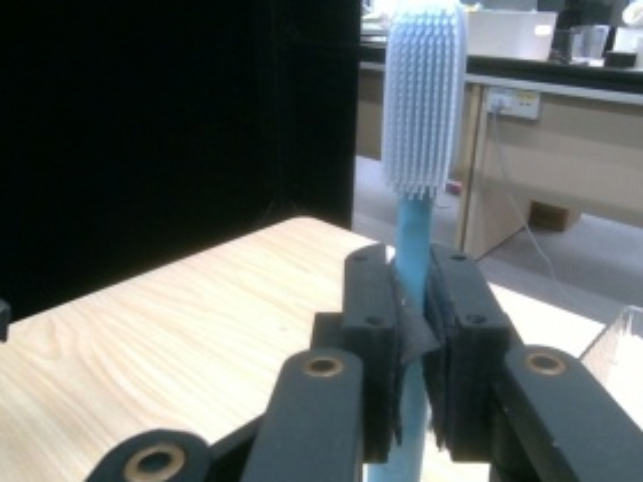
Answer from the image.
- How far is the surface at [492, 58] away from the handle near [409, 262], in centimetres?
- The distance is about 120.6 cm.
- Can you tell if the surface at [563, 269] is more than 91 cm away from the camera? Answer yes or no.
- yes
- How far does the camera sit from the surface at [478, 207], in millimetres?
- Roughly 1769 mm.
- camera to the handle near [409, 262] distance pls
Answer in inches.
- It's roughly 3.5 in from the lens.
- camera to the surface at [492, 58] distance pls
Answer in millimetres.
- About 1147 mm from the camera.
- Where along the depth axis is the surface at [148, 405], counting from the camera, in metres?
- That's 0.369 m.
